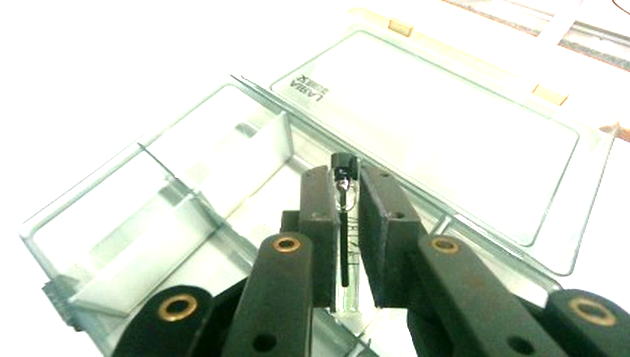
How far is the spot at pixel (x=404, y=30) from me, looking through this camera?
The spot at pixel (x=404, y=30) sits about 0.256 metres away.
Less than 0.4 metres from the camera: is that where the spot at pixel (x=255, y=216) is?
yes
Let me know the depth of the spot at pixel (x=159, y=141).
That's 0.180 metres.
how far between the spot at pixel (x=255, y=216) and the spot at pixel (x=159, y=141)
My estimate is 0.067 metres.
